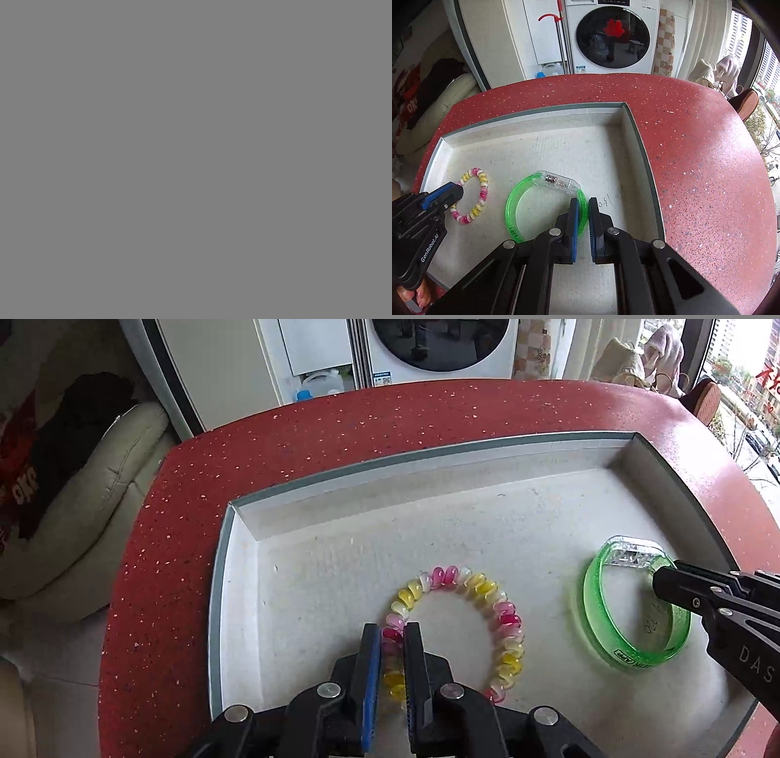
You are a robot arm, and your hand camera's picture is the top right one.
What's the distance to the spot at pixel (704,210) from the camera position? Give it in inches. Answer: roughly 4.7 inches
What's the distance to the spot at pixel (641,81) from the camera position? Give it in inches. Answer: roughly 9.4 inches
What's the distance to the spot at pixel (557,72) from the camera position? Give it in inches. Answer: roughly 37.1 inches
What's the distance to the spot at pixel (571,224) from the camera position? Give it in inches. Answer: roughly 3.1 inches
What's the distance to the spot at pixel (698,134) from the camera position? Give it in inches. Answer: roughly 6.6 inches
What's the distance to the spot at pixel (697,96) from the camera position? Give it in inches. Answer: roughly 8.5 inches
